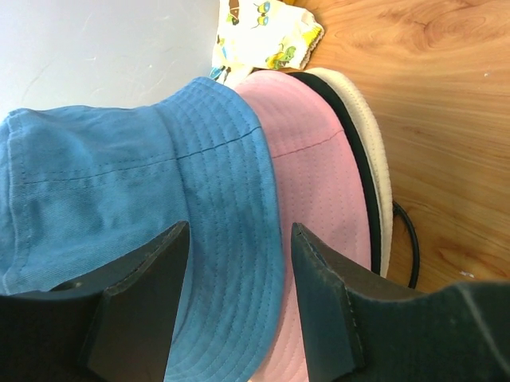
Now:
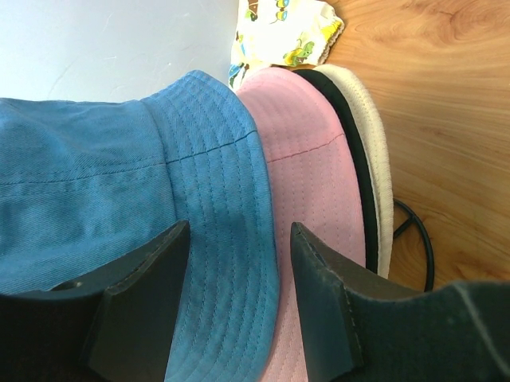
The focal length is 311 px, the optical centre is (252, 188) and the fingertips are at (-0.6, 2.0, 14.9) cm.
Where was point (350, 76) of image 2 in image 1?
[342, 78]
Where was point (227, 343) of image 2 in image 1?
[237, 323]
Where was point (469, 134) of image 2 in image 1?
[445, 132]
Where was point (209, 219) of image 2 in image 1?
[218, 209]
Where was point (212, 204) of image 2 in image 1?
[221, 195]
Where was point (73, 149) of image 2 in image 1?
[91, 148]
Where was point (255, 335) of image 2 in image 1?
[263, 315]
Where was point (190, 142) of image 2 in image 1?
[199, 139]
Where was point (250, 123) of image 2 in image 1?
[254, 120]
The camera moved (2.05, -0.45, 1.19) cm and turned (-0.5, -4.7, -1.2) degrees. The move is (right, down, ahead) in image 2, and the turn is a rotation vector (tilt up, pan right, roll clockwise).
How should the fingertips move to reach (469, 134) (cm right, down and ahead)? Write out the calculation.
Match in image 1: (445, 132)
Lens distortion: small
Corrected for the turn = (445, 132) rotated by (0.5, 4.7, 1.2) degrees = (484, 130)
Disparity in x = 484 - 469 = 15 px
Pixels from centre = 484 - 252 = 232 px
Depth = (focal length × move right - pixels from centre × move ahead) / disparity = (311 × 2.05 - 232 × 1.19) / 15 = (637.55 - 276.08) / 15 = 361.47 / 15 = 24.1 cm
Right of the camera ≈ 17.1 cm
Down from the camera ≈ -4.3 cm
Offset = (right, down, depth) - fingertips = (17.1, -4.3, 24.1) - (-0.6, 2.0, 14.9) = (17.7, -6.3, 9.2) cm
Between the fingers? no
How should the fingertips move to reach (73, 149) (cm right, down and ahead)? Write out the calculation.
Match in image 1: (91, 148)
Lens distortion: small
Corrected for the turn = (91, 148) rotated by (0.5, 4.7, 1.2) degrees = (123, 144)
Disparity in x = 123 - 73 = 50 px
Pixels from centre = 123 - 252 = -129 px
Depth = (focal length × move right - pixels from centre × move ahead) / disparity = (311 × 2.05 - (-129) × 1.19) / 50 = (637.55 - (-153.51)) / 50 = 791.06 / 50 = 15.8 cm
Right of the camera = (x - centre x) × depth / focal length = (73 - 252) × 15.8 / 311 = -9.1 cm
Down from the camera = (y - centre y) × depth / focal length = (149 - 188) × 15.8 / 311 = -2.0 cm
Offset = (right, down, depth) - fingertips = (-9.1, -2.0, 15.8) - (-0.6, 2.0, 14.9) = (-8.5, -4.0, 0.9) cm
Between the fingers? no
